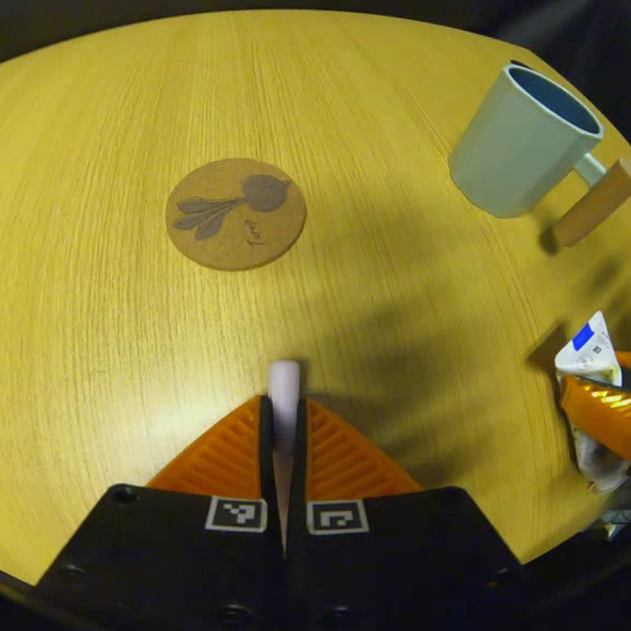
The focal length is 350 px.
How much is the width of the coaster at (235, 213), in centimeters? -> around 8.9 centimeters
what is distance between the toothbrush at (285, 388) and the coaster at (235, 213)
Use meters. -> around 0.122 meters
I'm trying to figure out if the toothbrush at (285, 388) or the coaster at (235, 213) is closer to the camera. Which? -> the toothbrush
